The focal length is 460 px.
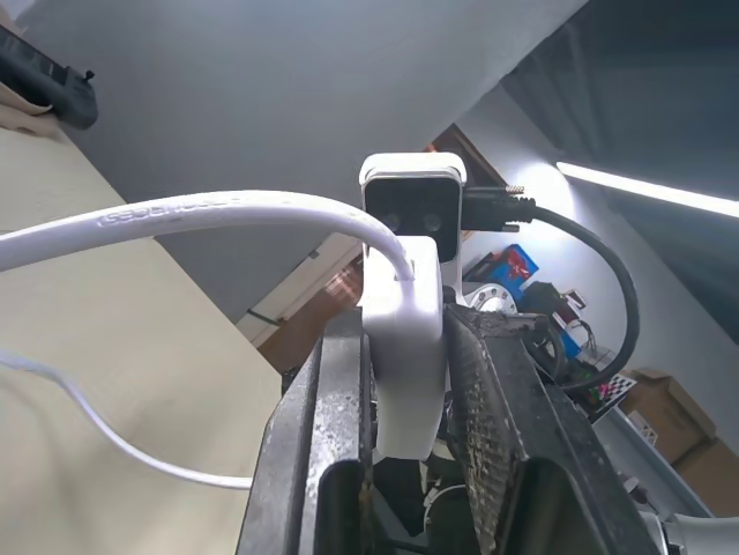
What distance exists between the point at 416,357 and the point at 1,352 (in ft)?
0.985

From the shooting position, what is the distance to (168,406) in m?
0.384

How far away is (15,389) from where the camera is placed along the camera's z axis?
26.9 centimetres

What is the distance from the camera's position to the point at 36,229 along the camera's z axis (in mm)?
61

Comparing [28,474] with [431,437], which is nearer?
[431,437]

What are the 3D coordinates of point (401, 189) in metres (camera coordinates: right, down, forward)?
(0.013, -0.036, 0.182)

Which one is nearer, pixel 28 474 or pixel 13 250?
pixel 13 250

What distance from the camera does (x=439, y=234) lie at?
19.0 cm

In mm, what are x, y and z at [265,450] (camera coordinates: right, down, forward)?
(-14, 23, 62)

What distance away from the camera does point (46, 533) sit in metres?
0.226

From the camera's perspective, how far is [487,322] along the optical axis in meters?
0.085

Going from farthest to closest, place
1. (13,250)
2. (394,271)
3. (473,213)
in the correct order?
(473,213)
(394,271)
(13,250)

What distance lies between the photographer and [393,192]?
0.601 ft

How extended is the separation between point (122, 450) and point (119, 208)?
0.292 metres

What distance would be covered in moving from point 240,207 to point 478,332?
0.044m

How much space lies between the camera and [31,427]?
260mm

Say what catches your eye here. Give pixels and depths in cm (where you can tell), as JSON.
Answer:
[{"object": "thin white cord", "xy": [195, 214]}, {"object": "white switch", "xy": [403, 334], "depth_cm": 8.9}]

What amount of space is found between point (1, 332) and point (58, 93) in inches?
18.01
